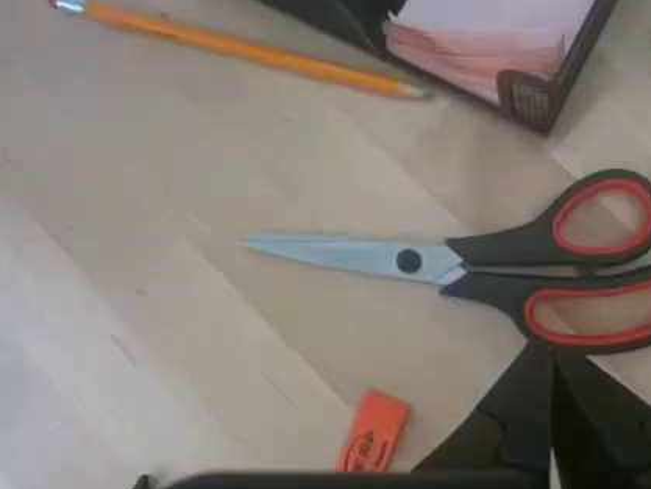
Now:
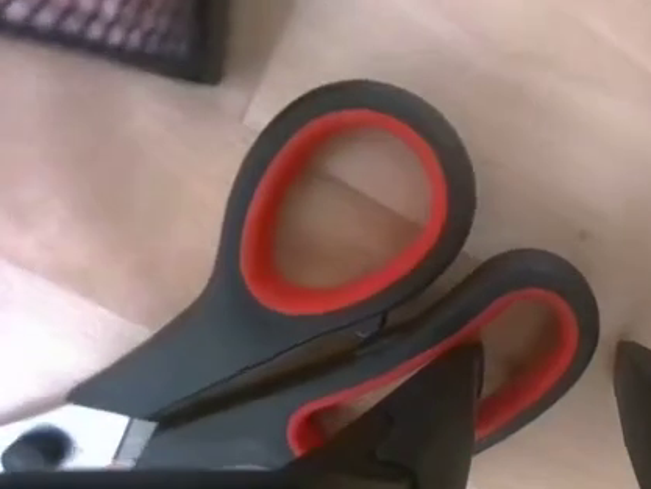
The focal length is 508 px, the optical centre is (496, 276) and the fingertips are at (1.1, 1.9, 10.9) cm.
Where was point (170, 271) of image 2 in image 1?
[492, 211]
